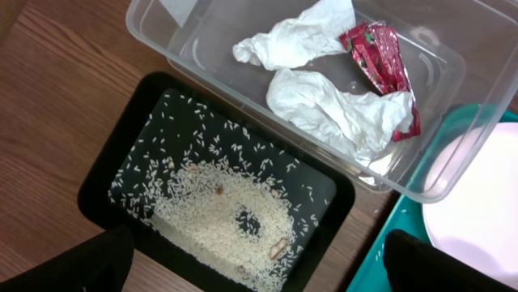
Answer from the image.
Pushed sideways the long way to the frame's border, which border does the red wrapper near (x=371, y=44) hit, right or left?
left

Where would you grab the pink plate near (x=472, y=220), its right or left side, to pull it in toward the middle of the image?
left

